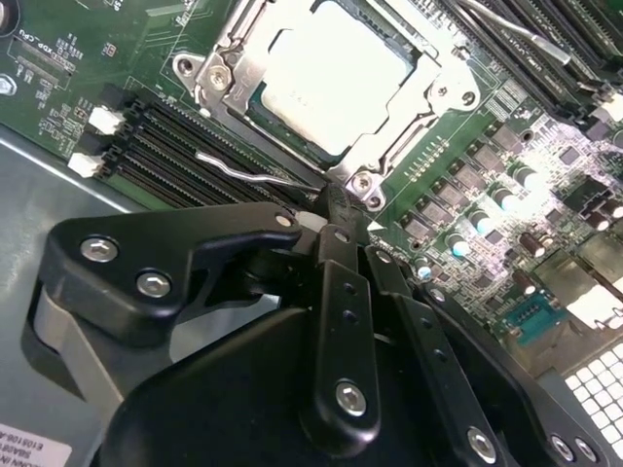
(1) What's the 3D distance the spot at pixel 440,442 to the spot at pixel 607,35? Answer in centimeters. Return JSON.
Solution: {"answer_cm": 15.5}
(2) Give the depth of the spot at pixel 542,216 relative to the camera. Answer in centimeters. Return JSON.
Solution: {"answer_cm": 17.8}
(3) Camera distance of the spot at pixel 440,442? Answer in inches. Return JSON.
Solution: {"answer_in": 2.5}
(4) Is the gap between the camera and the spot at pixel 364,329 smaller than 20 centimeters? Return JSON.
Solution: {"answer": true}
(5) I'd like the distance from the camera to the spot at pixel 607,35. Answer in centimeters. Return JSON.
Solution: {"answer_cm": 13.8}
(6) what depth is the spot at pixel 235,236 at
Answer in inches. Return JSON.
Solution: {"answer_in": 3.7}
